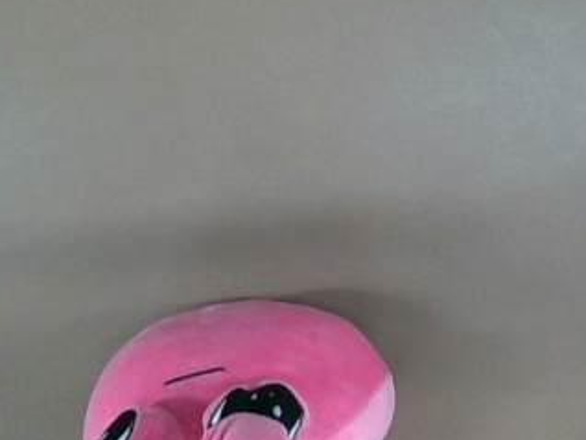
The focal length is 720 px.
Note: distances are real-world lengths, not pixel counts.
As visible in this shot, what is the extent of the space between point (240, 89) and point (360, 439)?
0.24 m

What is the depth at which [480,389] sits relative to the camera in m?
0.49

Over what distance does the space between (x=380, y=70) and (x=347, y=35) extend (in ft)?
0.10

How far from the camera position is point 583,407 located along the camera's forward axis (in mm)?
477

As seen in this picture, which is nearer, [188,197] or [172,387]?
[172,387]

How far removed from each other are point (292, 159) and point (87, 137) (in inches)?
5.57

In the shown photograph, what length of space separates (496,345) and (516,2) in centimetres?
22.9

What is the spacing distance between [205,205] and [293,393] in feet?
0.63

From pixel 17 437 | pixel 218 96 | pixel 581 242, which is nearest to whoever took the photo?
pixel 581 242

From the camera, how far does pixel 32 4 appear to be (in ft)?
1.71

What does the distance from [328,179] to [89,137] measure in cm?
16.7

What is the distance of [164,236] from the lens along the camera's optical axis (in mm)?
520

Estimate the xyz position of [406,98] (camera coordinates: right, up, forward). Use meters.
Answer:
(0.076, 0.080, 0.481)

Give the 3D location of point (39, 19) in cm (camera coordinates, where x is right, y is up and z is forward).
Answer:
(-16.5, 13.1, 52.0)

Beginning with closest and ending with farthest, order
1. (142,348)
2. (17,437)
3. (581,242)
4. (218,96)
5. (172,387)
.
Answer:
1. (172,387)
2. (142,348)
3. (581,242)
4. (218,96)
5. (17,437)

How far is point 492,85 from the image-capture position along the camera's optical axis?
470 millimetres

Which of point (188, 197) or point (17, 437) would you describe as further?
point (17, 437)

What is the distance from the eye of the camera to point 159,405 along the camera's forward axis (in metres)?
0.39

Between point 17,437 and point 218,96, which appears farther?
point 17,437

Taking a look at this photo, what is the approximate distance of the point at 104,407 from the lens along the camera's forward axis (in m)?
0.42

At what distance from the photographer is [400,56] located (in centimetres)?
47.9

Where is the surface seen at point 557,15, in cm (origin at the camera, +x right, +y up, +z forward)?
(17.1, 13.3, 45.8)

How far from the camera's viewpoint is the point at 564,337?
47.5 centimetres
